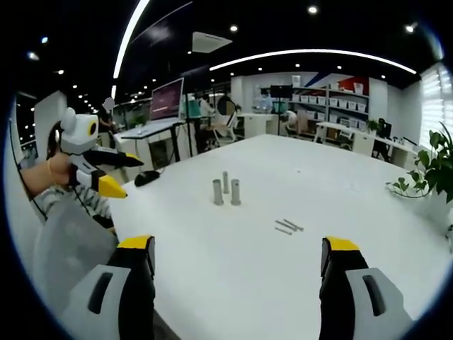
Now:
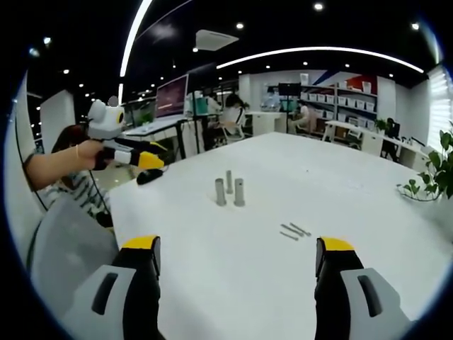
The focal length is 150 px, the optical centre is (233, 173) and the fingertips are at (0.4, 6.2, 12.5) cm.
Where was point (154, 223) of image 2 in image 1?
[155, 223]
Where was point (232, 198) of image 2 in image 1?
[229, 198]
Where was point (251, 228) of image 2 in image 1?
[248, 225]
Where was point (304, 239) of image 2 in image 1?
[297, 234]
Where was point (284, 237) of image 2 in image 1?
[279, 233]
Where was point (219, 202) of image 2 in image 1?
[216, 202]
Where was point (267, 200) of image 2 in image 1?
[261, 199]
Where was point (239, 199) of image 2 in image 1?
[236, 199]
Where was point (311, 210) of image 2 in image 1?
[303, 208]
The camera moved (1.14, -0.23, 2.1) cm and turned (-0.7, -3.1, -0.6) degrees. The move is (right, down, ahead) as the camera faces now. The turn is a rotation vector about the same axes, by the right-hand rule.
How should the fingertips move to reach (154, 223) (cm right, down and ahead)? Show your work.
Same point in image 1: (155, 223)
Lens distortion: large, but it has little effect on this depth
With the camera's turn undone = (155, 223) rotated by (0.7, 3.1, 0.6) degrees = (165, 219)
Shift in x = 165 − 154 = 11 px
Pixels from centre = 165 − 233 = -68 px
Depth = (focal length × move right − pixels from centre × move ahead) ÷ shift = (150 × 1.14 − (-68) × 2.1) ÷ 11 = (171 − (-142.8)) ÷ 11 = 313.8 ÷ 11 = 28.5 cm
Right of the camera ≈ -17.4 cm
Down from the camera ≈ 11.1 cm
Offset = (right, down, depth) − fingertips = (-17.4, 11.1, 28.5) − (0.4, 6.2, 12.5) = (-17.8, 4.9, 16.0) cm
Between the fingers? no
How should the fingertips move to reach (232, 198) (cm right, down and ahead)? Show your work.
Same point in image 1: (229, 198)
Lens distortion: small
With the camera's turn undone = (229, 198) rotated by (0.7, 3.1, 0.6) degrees = (237, 196)
Shift in x = 237 − 232 = 5 px, too small to triangulate
Depth by eye ≈ 37.8 cm
Right of the camera ≈ -0.3 cm
Down from the camera ≈ 6.5 cm
Offset = (right, down, depth) − fingertips = (-0.3, 6.5, 37.8) − (0.4, 6.2, 12.5) = (-0.7, 0.3, 25.3) cm
Between the fingers? no
